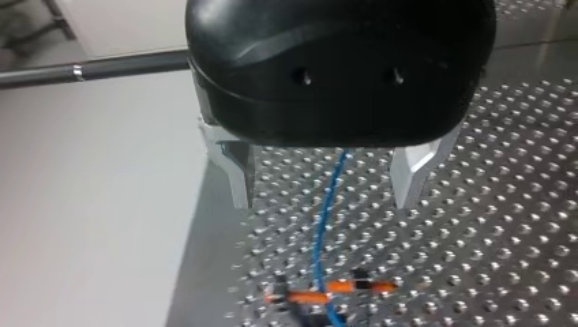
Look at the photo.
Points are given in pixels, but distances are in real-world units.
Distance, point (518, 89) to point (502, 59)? Looks like 5.2cm.
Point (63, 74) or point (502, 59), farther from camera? point (63, 74)
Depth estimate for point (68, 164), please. Maybe 46.5cm.
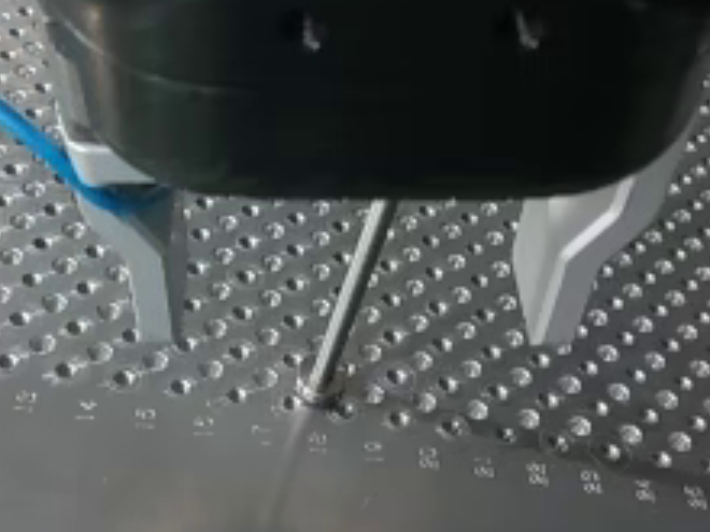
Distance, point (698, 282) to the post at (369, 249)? Looks like 21.4cm.
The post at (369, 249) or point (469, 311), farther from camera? point (469, 311)
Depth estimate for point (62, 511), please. Maybe 29.7cm.
